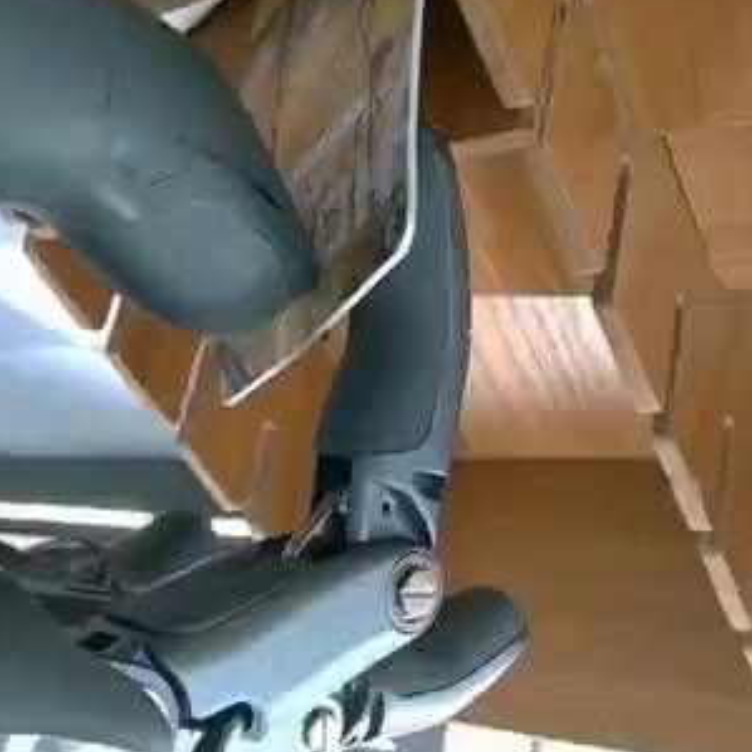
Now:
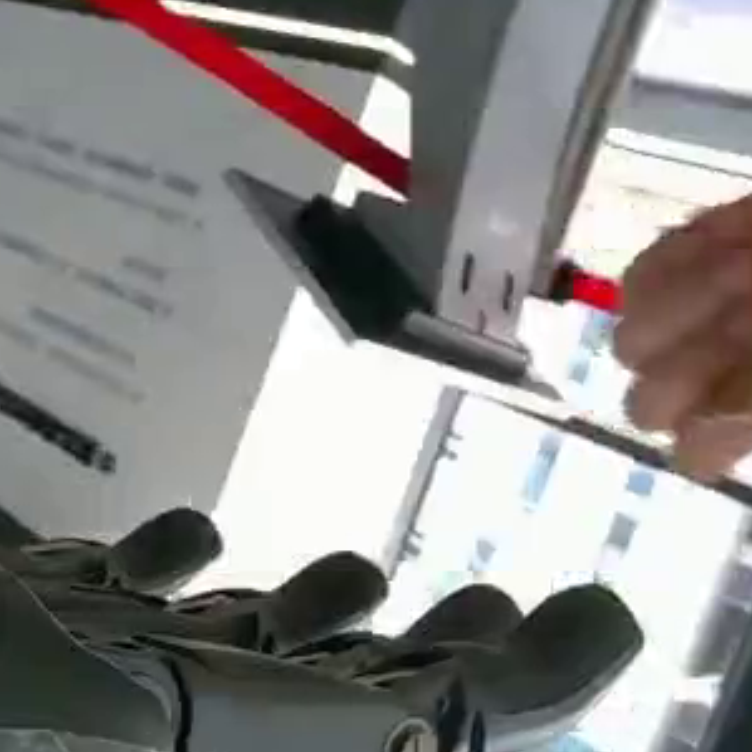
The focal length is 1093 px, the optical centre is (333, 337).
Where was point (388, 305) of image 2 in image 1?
out of view
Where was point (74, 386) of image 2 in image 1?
out of view
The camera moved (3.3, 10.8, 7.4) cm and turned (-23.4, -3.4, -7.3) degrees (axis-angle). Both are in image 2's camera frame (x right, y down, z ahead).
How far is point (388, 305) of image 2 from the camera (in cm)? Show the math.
Match in image 1: out of view, so can't triangulate
Depth ≈ 121.8 cm
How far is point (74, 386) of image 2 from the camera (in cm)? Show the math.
Match in image 1: out of view, so can't triangulate
Depth ≈ 345.0 cm
